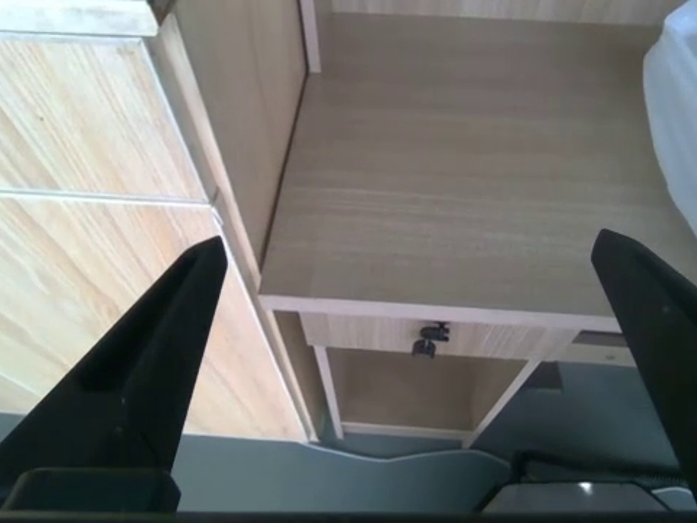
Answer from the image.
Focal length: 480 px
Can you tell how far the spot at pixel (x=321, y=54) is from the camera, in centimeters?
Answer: 59.5 centimeters
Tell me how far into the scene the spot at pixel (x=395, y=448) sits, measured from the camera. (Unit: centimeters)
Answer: 101.4 centimeters
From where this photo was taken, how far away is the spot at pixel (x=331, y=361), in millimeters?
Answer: 662 millimeters
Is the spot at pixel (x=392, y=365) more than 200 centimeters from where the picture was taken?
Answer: no
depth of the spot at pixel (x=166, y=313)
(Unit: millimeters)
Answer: 98 millimeters
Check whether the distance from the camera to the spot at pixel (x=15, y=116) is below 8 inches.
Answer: no
